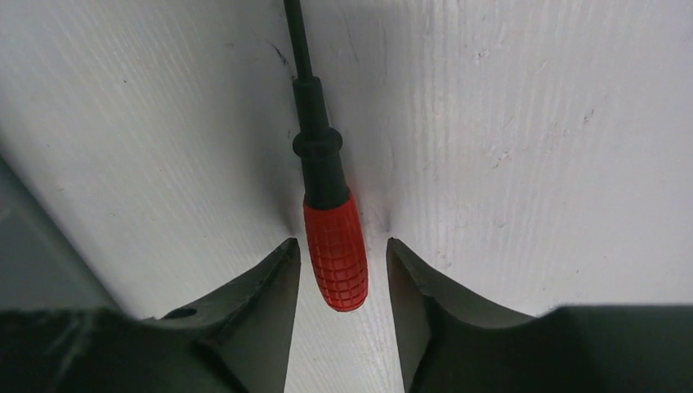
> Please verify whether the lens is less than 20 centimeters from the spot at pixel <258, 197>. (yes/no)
Yes
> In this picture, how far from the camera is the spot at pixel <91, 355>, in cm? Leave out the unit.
3.1
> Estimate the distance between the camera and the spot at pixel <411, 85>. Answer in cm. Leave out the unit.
11.4
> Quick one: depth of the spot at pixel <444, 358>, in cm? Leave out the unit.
6.0
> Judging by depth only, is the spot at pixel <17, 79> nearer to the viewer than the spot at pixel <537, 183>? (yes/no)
Yes
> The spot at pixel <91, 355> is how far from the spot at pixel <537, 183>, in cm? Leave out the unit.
14.8
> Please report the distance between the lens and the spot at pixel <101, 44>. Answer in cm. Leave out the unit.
10.3
